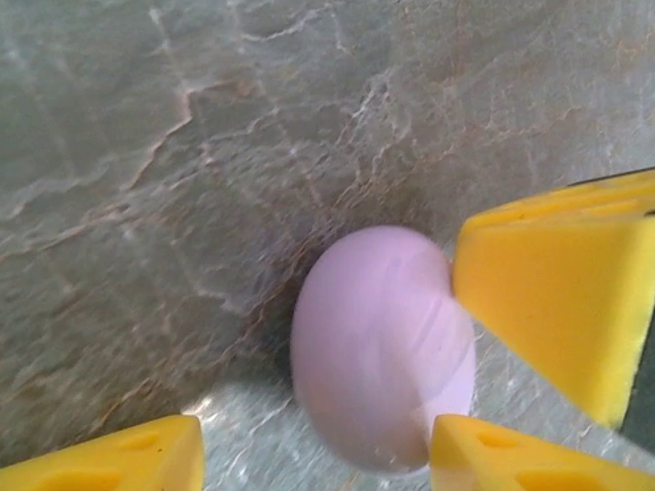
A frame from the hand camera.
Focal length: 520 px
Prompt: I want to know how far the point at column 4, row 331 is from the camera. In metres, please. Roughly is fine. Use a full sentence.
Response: Seen from the camera, the point at column 4, row 331 lies at a depth of 0.07 m.

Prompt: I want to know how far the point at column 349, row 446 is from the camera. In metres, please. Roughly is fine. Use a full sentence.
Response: Seen from the camera, the point at column 349, row 446 lies at a depth of 0.09 m.

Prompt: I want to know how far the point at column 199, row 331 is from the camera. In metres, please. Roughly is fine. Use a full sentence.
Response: Seen from the camera, the point at column 199, row 331 lies at a depth of 0.09 m.

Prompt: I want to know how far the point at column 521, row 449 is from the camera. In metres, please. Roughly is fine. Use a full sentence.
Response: Seen from the camera, the point at column 521, row 449 lies at a depth of 0.08 m.

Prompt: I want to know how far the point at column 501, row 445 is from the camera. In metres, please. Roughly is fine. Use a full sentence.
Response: Seen from the camera, the point at column 501, row 445 lies at a depth of 0.08 m.

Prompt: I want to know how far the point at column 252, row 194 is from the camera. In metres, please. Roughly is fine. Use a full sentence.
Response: Seen from the camera, the point at column 252, row 194 lies at a depth of 0.10 m.

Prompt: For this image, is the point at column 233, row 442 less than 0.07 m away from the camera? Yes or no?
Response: No

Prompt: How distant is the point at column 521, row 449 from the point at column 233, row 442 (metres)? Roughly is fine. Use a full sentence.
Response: The distance of the point at column 233, row 442 from the point at column 521, row 449 is about 0.05 m.

